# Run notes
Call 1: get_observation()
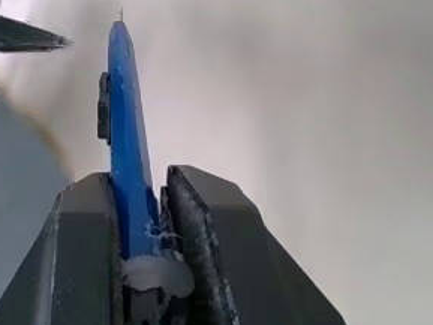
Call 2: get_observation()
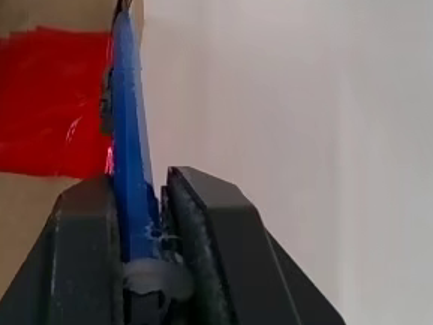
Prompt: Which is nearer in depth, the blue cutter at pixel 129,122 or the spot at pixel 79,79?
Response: blue cutter at pixel 129,122

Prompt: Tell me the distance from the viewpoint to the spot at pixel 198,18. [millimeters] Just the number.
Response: 246

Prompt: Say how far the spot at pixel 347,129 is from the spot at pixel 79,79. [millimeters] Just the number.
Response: 111

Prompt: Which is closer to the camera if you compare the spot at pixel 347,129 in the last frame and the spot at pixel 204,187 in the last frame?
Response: spot at pixel 204,187 in the last frame

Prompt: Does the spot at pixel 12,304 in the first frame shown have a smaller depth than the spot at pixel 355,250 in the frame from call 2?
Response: Yes

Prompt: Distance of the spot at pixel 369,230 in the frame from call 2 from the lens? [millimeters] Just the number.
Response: 224

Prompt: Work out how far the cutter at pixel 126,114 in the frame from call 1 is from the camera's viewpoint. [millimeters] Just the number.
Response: 102

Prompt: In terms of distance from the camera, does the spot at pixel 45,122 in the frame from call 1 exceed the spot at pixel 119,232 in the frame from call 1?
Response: Yes

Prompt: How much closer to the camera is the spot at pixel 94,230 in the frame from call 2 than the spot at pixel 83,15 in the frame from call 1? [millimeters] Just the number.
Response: 217

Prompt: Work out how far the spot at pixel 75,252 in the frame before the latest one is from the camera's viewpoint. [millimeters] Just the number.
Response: 68

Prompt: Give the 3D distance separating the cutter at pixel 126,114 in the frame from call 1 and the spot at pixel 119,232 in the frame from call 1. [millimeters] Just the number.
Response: 30

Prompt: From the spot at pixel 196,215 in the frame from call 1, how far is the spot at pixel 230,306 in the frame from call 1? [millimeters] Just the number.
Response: 17

